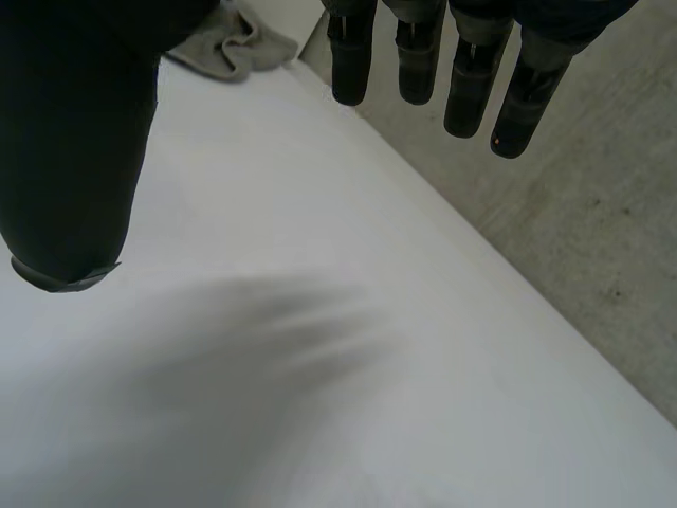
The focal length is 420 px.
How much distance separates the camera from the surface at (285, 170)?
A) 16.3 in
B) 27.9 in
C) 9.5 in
A
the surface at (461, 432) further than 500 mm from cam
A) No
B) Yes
A
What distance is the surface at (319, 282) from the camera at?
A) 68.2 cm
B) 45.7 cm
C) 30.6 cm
C
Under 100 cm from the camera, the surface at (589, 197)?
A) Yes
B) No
A
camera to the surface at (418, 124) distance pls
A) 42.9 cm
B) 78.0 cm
B
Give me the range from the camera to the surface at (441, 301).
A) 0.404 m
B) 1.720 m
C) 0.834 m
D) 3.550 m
A
